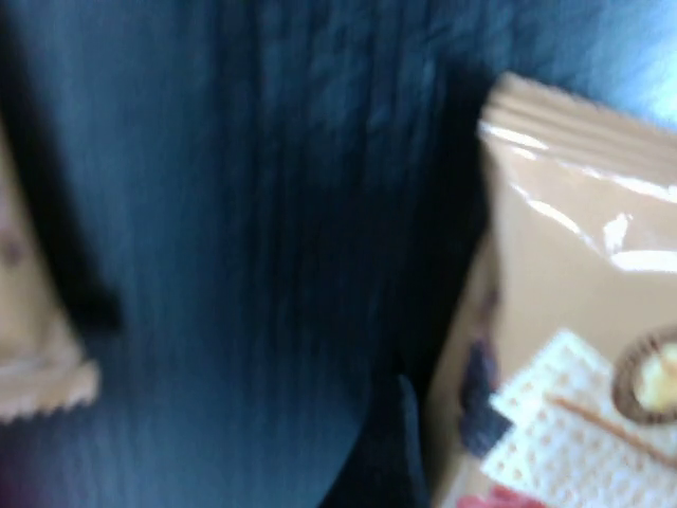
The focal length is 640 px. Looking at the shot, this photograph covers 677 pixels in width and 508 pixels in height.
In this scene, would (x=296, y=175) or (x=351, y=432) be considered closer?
(x=296, y=175)

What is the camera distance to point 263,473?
0.133 meters

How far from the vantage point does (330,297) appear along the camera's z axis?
0.382 ft

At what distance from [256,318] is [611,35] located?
7.5 centimetres

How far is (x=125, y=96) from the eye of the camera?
0.102 m

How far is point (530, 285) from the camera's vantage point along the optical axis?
0.318 feet

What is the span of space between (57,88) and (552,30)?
77mm

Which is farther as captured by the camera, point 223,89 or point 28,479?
point 28,479

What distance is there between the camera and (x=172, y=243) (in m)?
0.113

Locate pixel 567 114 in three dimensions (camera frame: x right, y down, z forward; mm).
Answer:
(35, -22, 97)

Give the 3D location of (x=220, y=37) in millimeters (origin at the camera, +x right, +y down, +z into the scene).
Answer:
(-17, -35, 98)

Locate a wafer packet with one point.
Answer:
[571,319]

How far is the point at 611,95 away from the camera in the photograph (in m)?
0.103

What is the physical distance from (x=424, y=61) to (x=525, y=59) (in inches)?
0.61

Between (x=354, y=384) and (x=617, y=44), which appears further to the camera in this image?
(x=354, y=384)

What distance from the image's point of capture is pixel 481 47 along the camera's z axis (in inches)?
3.91

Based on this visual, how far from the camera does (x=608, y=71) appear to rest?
101 millimetres

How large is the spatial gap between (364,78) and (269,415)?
67 mm
